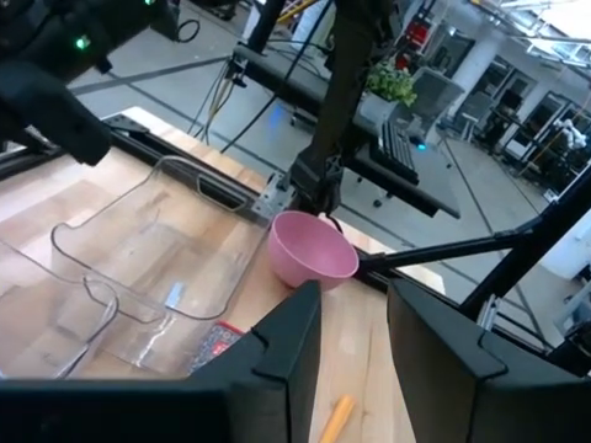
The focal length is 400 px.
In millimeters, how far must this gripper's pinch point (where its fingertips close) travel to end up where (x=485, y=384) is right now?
54

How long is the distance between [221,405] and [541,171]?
579.3 cm

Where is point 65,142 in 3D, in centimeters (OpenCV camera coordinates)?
(-13.6, -4.7, 24.5)

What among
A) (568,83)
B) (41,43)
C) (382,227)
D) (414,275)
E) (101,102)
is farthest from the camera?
(568,83)

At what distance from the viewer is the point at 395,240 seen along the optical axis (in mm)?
2955

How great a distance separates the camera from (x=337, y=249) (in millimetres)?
663

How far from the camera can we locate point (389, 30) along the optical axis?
47.1 centimetres

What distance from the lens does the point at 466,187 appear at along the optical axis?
4.444 metres

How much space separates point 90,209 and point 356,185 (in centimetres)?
299.3

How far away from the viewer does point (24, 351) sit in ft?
1.220

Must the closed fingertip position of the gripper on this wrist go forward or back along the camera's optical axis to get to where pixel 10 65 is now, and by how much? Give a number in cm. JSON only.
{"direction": "forward", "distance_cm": 12.5}

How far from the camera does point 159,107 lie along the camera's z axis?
2.851 m

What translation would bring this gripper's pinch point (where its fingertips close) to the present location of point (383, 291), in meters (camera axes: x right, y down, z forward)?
(0.145, 0.108, 0.615)

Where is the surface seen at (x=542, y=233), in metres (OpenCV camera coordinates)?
(0.401, 0.019, 0.619)

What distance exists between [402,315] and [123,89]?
311.6cm

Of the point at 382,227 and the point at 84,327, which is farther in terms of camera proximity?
the point at 382,227

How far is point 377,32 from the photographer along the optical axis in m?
0.467

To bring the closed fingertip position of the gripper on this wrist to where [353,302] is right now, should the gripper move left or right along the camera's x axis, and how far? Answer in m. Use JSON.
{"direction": "right", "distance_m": 0.081}

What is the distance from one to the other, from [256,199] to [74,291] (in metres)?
0.355

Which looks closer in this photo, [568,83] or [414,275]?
[414,275]

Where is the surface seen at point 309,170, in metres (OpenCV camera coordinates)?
(0.024, -0.081, 0.639)

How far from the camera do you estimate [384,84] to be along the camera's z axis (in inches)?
44.67

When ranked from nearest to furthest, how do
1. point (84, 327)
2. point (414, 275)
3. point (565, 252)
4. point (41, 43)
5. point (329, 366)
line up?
point (41, 43) < point (84, 327) < point (329, 366) < point (414, 275) < point (565, 252)

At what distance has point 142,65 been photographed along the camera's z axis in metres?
3.303

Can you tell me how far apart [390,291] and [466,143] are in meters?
5.517

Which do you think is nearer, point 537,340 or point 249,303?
point 249,303

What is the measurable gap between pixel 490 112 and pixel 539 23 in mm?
1065
